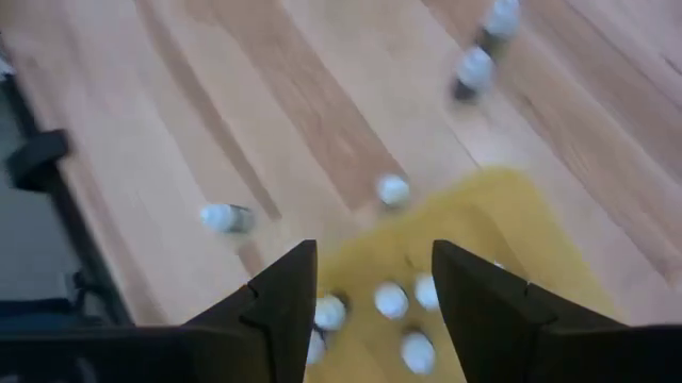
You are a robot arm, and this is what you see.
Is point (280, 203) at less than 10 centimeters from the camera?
no

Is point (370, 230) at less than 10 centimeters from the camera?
no

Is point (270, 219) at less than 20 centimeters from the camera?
no

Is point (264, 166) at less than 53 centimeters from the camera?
yes

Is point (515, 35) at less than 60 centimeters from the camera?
yes

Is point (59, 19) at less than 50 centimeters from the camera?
yes

